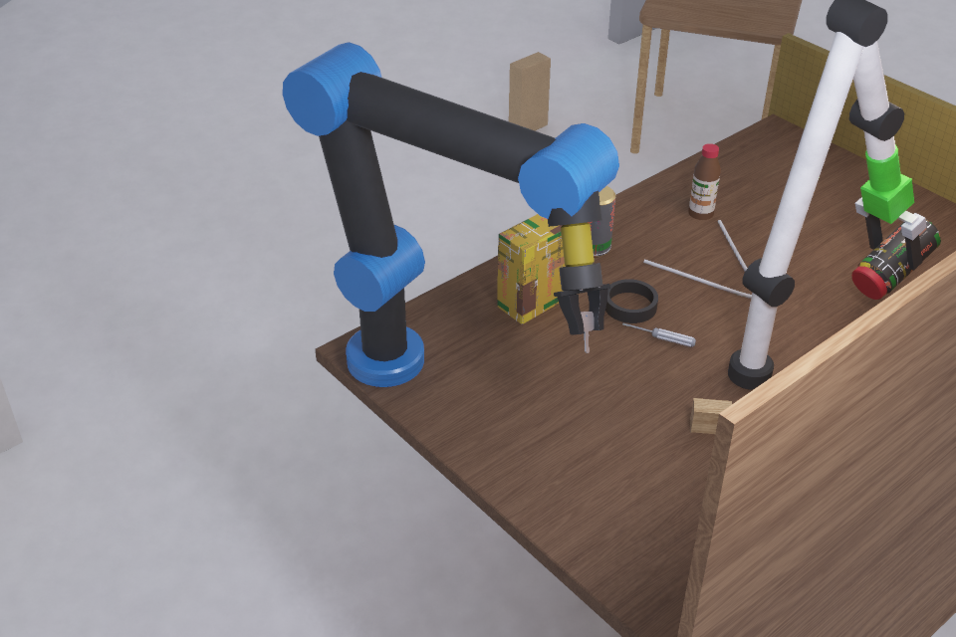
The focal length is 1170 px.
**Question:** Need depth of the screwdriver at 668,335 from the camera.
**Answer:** 195 cm

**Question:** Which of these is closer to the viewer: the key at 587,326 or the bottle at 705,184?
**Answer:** The key

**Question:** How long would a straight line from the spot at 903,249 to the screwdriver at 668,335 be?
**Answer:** 41 cm

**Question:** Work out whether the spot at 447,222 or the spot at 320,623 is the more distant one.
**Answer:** The spot at 447,222

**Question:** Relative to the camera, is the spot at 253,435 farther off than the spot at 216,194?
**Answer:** No

